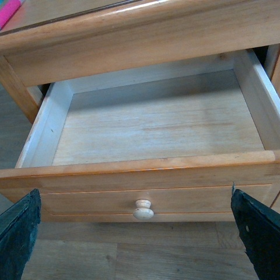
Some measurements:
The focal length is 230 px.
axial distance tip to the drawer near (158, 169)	11.0 cm
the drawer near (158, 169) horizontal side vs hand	Right
